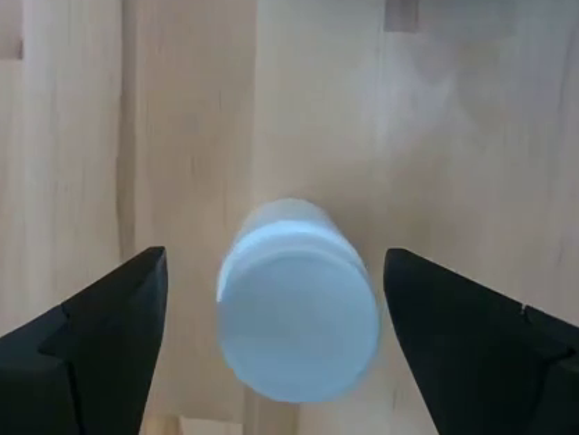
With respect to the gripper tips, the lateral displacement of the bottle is 3 millimetres to the right.
